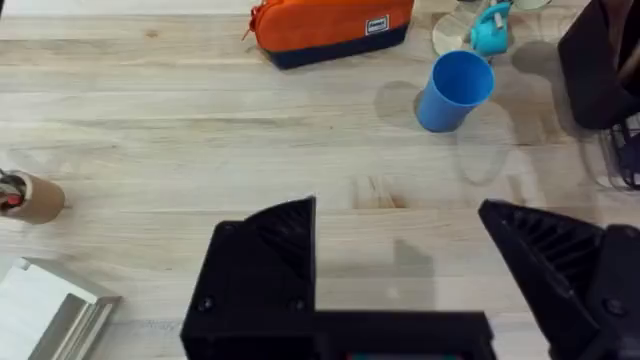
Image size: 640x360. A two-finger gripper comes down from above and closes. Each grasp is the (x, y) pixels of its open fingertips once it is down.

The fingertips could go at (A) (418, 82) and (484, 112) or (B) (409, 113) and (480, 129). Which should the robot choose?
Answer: A

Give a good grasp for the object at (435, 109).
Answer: [[423, 72], [485, 108]]

